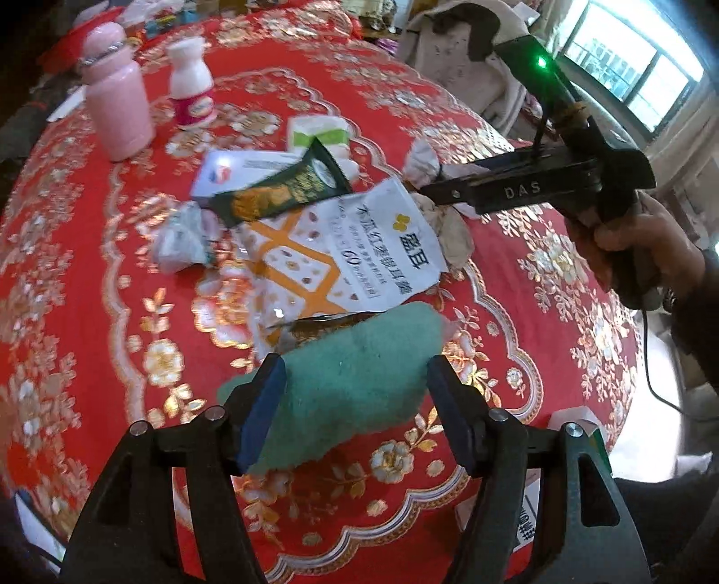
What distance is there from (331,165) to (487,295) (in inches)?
6.16

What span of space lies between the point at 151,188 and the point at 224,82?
0.246 m

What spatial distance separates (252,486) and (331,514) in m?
0.049

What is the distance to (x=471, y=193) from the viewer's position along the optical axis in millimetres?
144

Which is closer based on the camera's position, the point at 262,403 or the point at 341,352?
the point at 262,403

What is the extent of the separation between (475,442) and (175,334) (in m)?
0.174

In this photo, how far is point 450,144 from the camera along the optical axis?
297 millimetres

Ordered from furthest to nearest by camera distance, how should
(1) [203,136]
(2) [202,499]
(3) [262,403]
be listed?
1. (1) [203,136]
2. (3) [262,403]
3. (2) [202,499]

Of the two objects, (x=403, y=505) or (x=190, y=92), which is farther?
(x=190, y=92)

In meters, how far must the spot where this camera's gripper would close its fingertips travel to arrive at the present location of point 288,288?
0.051

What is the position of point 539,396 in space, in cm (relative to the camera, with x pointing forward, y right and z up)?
(17.8, 15.0, -8.4)

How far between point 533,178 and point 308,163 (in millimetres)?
141

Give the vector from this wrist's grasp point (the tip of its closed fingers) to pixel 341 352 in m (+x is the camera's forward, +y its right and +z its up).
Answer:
(0.001, -0.006, 0.006)

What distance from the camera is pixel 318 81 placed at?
0.322 m

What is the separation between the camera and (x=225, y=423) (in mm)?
70

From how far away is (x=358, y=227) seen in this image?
0.580ft

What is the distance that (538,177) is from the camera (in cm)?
11.8

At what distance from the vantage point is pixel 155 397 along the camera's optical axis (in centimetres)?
13.1

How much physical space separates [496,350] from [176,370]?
223 mm

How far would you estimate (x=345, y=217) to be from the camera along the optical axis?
0.176m

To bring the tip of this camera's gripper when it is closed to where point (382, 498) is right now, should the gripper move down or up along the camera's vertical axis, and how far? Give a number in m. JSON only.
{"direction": "down", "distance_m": 0.089}

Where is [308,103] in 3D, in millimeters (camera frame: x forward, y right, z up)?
(285, -59, 240)

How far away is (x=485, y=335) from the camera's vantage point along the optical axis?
7.54 inches

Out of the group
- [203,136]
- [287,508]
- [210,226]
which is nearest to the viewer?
[287,508]

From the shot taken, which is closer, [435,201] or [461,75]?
[435,201]

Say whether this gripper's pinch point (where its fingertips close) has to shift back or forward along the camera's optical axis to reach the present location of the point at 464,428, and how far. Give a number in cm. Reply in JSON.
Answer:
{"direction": "back", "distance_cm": 5.7}

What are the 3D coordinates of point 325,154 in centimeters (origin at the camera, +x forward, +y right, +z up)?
(17.6, -2.1, 9.8)
